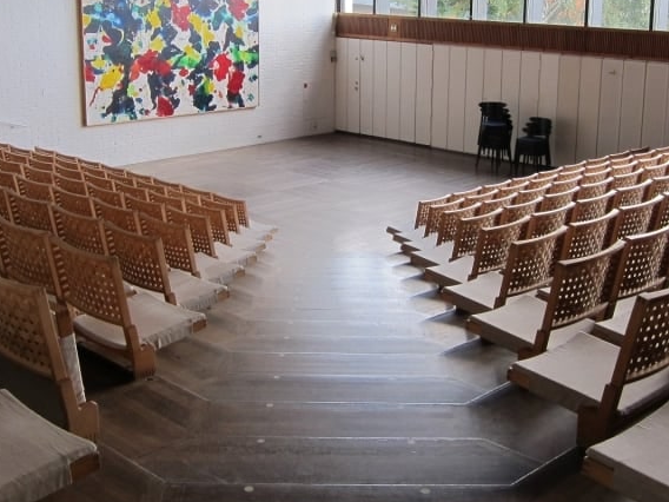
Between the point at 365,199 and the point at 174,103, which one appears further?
the point at 174,103

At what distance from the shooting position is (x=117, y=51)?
40.0ft

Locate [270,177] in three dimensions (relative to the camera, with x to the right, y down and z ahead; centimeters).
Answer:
(-85, -98, 1193)

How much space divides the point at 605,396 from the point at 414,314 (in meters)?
2.47

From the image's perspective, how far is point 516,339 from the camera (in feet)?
13.5

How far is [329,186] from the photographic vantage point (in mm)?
11324

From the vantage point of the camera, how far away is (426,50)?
45.6ft

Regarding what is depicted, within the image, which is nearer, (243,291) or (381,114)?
(243,291)

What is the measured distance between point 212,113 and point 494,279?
8.89m

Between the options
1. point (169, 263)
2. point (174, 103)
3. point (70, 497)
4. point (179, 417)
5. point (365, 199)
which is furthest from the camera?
point (174, 103)

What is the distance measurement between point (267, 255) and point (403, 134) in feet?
23.5

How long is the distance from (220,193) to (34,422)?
8062 millimetres

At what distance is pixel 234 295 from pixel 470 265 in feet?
5.39

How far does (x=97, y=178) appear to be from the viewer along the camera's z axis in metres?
7.72

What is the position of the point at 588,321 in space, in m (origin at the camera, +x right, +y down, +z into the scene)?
(1.19, 0.32, 4.29)

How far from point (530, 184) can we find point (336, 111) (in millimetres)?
7560

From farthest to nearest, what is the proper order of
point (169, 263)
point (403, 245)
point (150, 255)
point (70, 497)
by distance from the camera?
1. point (403, 245)
2. point (169, 263)
3. point (150, 255)
4. point (70, 497)

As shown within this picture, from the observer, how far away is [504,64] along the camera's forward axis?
42.4ft

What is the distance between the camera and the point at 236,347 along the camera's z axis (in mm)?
4936

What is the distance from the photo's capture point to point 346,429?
3.79m

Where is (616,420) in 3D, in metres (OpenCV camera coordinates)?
(1.04, 0.62, 3.41)

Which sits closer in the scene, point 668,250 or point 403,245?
point 668,250

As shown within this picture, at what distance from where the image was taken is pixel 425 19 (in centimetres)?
1384
